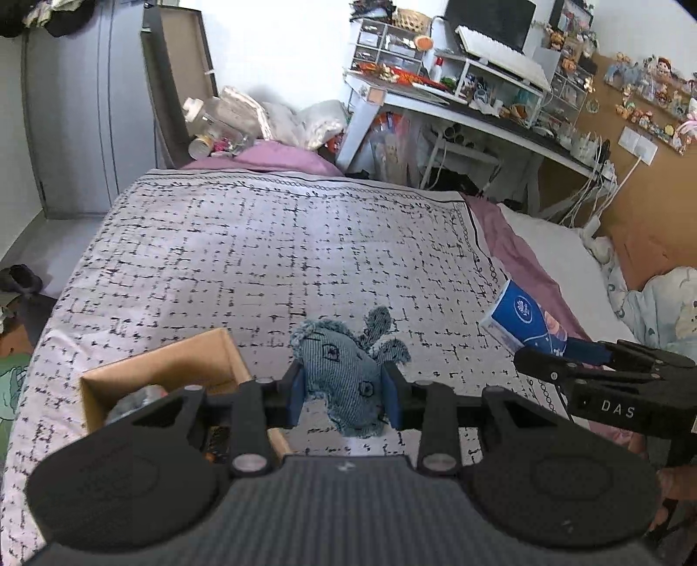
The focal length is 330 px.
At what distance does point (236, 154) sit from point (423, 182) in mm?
652

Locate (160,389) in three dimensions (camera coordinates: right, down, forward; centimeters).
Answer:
(-16.3, 8.8, 24.4)

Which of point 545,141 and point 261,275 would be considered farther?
point 545,141

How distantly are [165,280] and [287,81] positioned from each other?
880mm

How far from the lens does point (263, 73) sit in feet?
2.983

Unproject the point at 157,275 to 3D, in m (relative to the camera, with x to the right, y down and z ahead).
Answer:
(-0.277, -0.021, 0.421)

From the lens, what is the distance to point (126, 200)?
20.50 inches

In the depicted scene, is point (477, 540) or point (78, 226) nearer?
point (477, 540)

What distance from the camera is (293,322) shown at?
41.0 cm

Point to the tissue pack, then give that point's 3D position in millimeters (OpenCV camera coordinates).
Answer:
[522, 317], at (127, 20, 206)

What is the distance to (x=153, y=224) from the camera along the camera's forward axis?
1.589ft

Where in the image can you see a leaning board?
(174, 86)

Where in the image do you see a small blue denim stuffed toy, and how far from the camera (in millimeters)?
[349,369], 138 millimeters

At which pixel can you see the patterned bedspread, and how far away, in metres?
[261, 244], 0.515 metres

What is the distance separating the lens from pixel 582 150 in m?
0.786

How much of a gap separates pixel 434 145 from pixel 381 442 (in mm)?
984

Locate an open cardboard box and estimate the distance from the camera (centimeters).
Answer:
[174,369], 26.7 centimeters

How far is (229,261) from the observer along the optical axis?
18.57 inches

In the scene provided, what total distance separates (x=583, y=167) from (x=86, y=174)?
1908 millimetres

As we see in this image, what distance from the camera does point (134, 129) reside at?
3.104 ft

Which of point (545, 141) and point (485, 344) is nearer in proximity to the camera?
point (485, 344)

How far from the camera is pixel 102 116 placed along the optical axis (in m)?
0.866

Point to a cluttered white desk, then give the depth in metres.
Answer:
[479, 108], 0.782 metres
